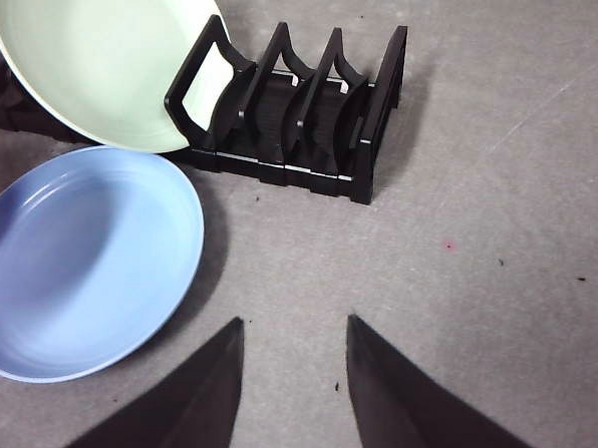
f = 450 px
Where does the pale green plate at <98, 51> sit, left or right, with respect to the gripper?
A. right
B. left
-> B
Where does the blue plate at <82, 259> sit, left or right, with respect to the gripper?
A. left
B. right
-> A
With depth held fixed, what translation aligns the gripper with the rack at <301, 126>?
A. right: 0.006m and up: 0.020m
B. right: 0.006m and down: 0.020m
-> A
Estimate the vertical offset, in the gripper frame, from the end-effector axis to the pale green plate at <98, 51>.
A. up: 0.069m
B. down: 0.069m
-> A
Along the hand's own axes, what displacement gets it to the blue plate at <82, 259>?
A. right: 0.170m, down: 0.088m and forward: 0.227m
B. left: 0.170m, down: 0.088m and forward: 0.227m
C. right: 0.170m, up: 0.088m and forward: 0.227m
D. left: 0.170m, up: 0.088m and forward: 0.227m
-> B
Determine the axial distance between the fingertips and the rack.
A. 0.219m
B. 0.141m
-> A
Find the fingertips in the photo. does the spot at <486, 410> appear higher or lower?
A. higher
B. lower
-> B
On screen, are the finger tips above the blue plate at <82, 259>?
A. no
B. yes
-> A
